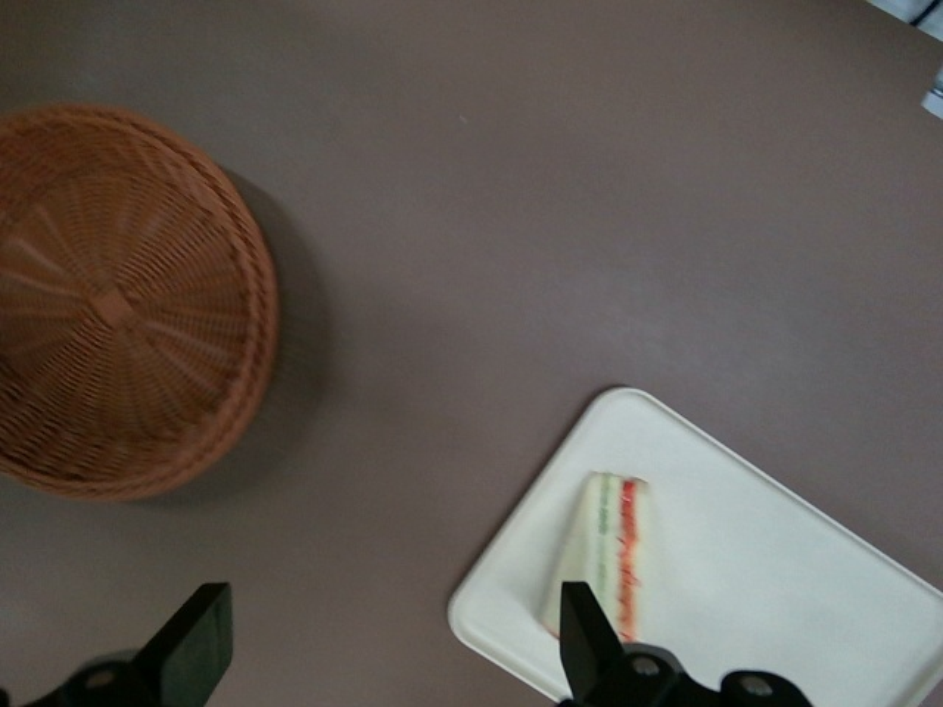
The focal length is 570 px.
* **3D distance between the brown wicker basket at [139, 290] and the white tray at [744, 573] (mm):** 548
